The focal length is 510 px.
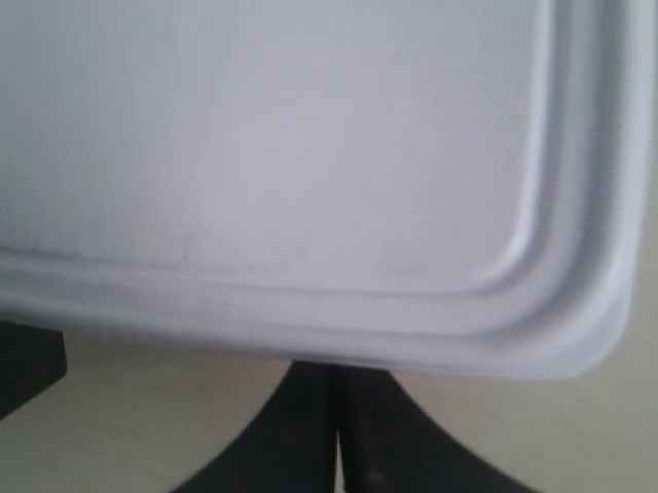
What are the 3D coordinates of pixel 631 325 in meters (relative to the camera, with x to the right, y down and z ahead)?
(0.079, 0.026, 0.133)

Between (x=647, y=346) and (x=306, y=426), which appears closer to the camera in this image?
(x=306, y=426)

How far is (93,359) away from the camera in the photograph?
0.197 m

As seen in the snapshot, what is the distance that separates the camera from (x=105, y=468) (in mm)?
190

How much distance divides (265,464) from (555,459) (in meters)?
0.102

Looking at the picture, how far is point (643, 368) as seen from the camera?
0.131 m

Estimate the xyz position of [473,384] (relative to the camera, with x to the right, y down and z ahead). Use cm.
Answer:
(4.2, 4.5, 14.6)

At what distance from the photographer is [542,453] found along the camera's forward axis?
0.451 feet

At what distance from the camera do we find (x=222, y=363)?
17.7 cm

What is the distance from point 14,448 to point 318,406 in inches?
7.33

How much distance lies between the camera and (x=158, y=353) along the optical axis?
186mm

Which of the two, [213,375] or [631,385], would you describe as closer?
[631,385]

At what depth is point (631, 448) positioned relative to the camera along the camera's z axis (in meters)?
0.130

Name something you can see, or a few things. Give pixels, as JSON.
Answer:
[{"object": "lid", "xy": [287, 133]}]

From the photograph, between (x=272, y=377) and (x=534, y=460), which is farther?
(x=272, y=377)

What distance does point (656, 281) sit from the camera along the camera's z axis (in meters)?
0.132

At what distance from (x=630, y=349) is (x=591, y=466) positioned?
32 mm

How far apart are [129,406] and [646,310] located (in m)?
0.172
